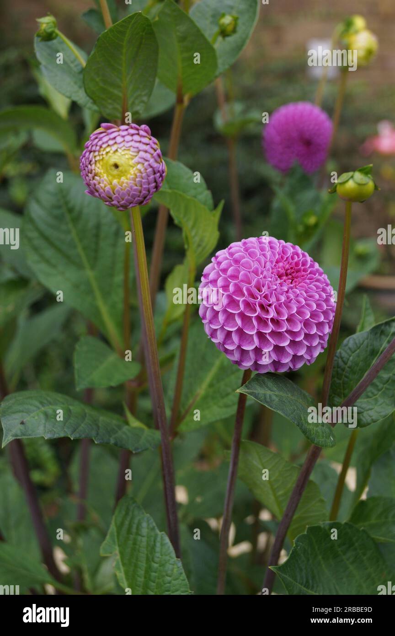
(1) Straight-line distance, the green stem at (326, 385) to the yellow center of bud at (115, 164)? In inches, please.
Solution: 5.4 inches.
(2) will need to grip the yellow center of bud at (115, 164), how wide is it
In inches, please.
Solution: 0.7 inches.
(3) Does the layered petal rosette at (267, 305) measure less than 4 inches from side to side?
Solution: Yes.
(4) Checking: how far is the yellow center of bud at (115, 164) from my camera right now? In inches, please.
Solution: 15.5 inches.
